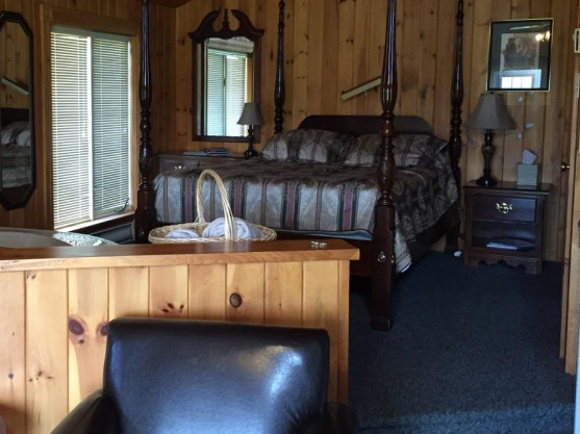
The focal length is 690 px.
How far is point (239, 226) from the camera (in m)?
2.559
